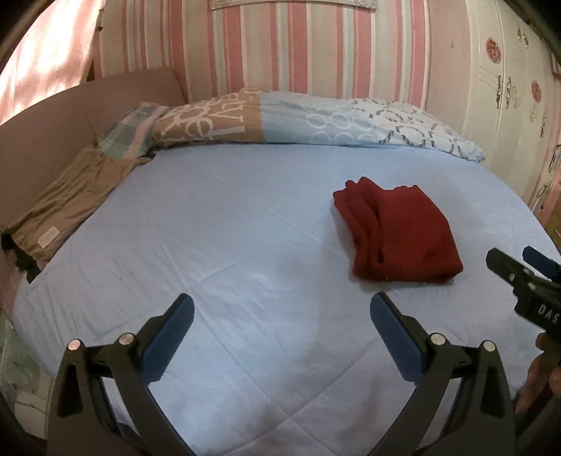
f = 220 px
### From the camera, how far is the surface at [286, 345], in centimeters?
Estimated at 25.4cm.

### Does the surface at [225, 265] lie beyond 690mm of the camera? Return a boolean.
false

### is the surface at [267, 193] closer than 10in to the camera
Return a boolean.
false

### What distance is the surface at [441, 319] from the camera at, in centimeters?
Its depth is about 25.4cm.

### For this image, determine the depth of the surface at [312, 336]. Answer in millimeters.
That's 263mm.

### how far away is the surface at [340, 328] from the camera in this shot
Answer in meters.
The depth is 0.270m.

